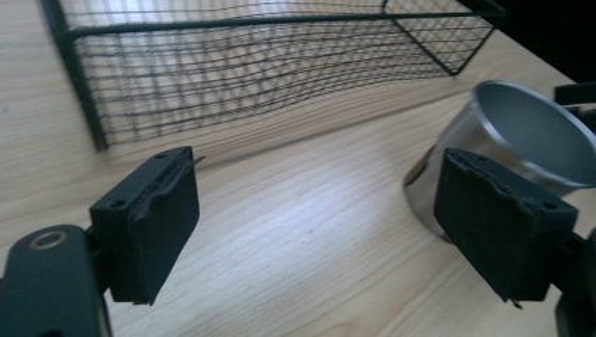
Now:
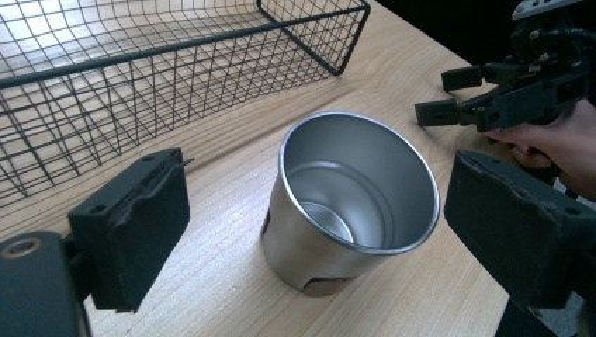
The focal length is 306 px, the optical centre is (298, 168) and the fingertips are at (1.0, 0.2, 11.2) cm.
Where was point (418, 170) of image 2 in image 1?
[576, 138]
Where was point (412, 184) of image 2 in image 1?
[566, 151]
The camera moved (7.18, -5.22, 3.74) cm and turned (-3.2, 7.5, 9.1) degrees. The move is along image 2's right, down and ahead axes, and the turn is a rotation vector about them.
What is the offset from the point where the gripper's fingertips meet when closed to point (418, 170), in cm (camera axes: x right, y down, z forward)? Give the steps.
Same point in image 1: (576, 138)
Lens distortion: small
Without the rotation = (576, 138) rotated by (3.2, -7.5, -9.1) degrees = (504, 88)
Parallax in x = 504 - 418 = 86 px
Pixels from centre = 504 - 298 = 206 px
Depth = (focal length · move right - pixels from centre · move ahead) / parallax = (306 · 7.18 - 206 · 3.74) / 86 = (2197.08 - 770.44) / 86 = 1426.64 / 86 = 16.6 cm
Right of the camera = (x - centre x) · depth / focal length = (418 - 298) · 16.6 / 306 = 6.5 cm
Down from the camera = (y - centre y) · depth / focal length = (170 - 168) · 16.6 / 306 = 0.1 cm
From the fingertips = (right, down, depth) - fingertips = (6.5, 0.1, 16.6) - (1.0, 0.2, 11.2) = (5.5, -0.1, 5.4) cm
Between the fingers? no
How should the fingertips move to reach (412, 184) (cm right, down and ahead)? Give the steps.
Same point in image 1: (566, 151)
Lens distortion: small
Without the rotation = (566, 151) rotated by (3.2, -7.5, -9.1) degrees = (497, 101)
Parallax in x = 497 - 412 = 85 px
Pixels from centre = 497 - 298 = 199 px
Depth = (focal length · move right - pixels from centre · move ahead) / parallax = (306 · 7.18 - 199 · 3.74) / 85 = (2197.08 - 744.26) / 85 = 1452.82 / 85 = 17.1 cm
Right of the camera = (x - centre x) · depth / focal length = (412 - 298) · 17.1 / 306 = 6.4 cm
Down from the camera = (y - centre y) · depth / focal length = (184 - 168) · 17.1 / 306 = 0.9 cm
From the fingertips = (right, down, depth) - fingertips = (6.4, 0.9, 17.1) - (1.0, 0.2, 11.2) = (5.4, 0.7, 5.9) cm
Between the fingers? no
